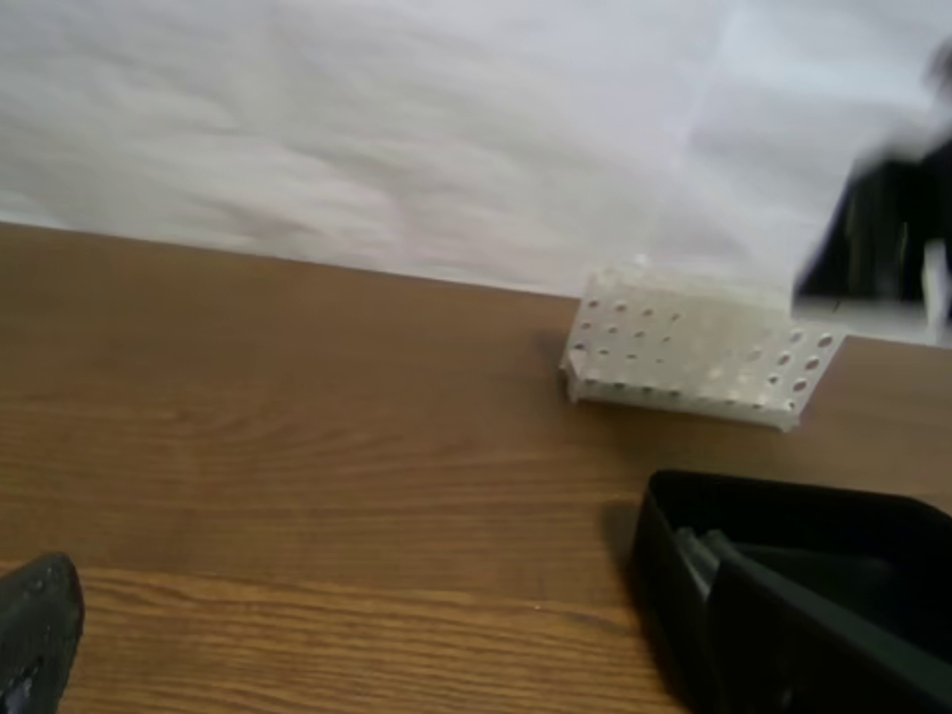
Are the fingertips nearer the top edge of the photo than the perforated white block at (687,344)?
No
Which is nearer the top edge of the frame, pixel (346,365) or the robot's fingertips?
Pixel (346,365)
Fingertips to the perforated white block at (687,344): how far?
Roughly 0.435 m
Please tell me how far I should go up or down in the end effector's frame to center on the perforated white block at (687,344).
Down by 0.124 m
